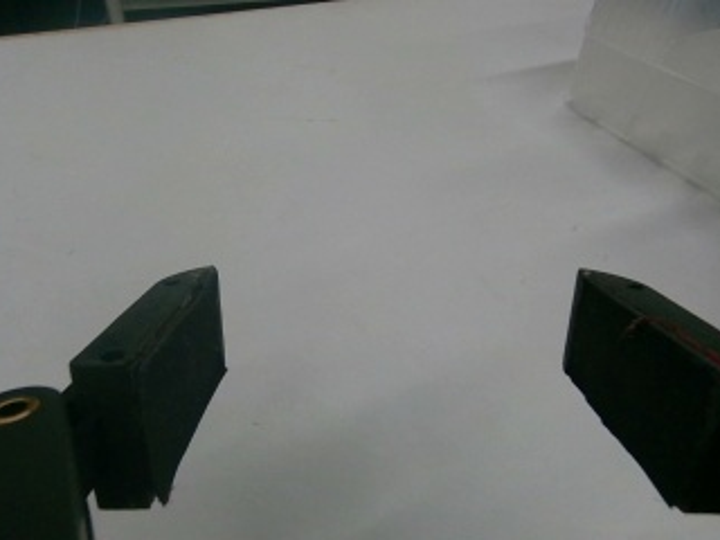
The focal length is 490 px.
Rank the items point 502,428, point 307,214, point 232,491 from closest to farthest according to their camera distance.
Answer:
point 232,491 < point 502,428 < point 307,214

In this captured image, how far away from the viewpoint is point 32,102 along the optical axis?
28.3 cm

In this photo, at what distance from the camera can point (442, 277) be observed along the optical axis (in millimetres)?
219

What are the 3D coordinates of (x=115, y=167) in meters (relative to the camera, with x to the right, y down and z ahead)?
(-0.126, -0.053, 0.249)

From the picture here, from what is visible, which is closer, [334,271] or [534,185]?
[334,271]

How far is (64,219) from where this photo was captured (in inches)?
8.65

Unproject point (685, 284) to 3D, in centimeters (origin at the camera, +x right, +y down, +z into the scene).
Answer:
(15.4, 0.7, 23.3)

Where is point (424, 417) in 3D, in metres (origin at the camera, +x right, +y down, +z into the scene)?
(0.022, 0.052, 0.172)

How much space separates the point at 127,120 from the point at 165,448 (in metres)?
0.258

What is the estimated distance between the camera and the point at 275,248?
8.69 inches

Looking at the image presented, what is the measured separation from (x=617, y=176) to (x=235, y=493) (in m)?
0.270

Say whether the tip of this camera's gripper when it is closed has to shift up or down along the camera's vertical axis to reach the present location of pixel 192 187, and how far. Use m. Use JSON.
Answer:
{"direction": "up", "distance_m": 0.049}

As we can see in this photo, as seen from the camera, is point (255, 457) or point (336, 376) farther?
point (336, 376)

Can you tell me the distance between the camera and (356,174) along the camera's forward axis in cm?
26.7

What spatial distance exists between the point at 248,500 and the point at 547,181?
0.229 m

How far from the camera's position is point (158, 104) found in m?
0.295

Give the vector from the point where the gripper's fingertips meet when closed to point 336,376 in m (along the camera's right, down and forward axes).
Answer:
(-0.016, 0.032, 0.065)

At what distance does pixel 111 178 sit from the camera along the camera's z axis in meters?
0.242

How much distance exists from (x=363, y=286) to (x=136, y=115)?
0.181m

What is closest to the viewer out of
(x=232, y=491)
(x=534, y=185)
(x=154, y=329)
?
(x=154, y=329)

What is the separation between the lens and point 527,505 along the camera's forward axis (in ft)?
0.508

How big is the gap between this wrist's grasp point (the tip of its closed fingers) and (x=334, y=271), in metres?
0.103

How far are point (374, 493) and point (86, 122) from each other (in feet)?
0.832

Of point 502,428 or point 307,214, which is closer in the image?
point 502,428

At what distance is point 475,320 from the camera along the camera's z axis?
0.670 ft

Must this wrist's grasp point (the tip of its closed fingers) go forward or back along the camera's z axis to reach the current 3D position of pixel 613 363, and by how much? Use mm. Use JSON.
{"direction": "back", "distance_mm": 39}

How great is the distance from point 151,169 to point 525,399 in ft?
0.682
